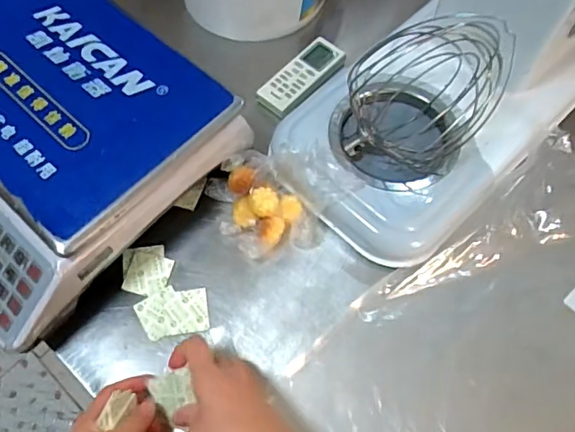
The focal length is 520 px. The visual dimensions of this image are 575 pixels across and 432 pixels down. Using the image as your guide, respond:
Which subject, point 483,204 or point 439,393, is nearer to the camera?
point 439,393

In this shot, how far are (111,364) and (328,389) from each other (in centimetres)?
21.7

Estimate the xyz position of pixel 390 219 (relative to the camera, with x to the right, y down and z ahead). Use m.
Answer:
(0.108, 0.004, 0.551)

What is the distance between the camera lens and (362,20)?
97.9cm

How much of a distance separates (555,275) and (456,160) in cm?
15.4

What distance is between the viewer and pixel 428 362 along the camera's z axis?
20.27 inches

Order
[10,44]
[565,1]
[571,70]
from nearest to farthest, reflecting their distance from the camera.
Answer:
[565,1]
[10,44]
[571,70]

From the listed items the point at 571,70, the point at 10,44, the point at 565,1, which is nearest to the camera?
the point at 565,1

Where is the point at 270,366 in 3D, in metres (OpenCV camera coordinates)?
(-0.017, 0.149, 0.511)

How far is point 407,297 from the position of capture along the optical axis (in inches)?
21.18

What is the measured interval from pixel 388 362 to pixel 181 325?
21.0 centimetres

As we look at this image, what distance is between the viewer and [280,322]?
52.8 centimetres

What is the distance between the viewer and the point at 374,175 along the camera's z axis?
1.881 ft

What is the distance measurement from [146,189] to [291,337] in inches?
8.04

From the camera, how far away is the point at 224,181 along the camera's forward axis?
1.889 feet

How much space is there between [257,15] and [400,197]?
0.322m

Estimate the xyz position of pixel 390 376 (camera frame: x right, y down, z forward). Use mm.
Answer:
(99, 155, 508)

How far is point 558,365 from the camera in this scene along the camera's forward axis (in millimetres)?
517

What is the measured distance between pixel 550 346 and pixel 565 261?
0.293ft

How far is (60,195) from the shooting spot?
45.7cm

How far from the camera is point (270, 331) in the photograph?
1.718ft

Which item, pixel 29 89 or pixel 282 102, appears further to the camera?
pixel 282 102
